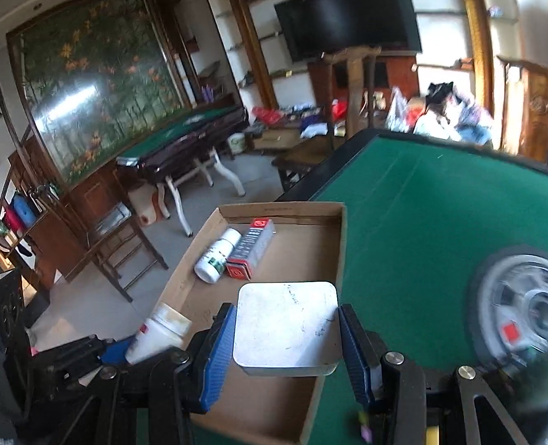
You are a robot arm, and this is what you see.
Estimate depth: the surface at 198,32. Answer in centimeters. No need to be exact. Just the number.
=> 258
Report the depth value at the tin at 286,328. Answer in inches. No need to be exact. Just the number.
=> 4
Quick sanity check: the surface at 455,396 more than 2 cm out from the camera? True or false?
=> true
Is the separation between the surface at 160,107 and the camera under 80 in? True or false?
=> false
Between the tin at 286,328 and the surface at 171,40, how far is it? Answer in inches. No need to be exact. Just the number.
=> 144
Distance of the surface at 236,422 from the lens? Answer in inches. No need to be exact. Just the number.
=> 7
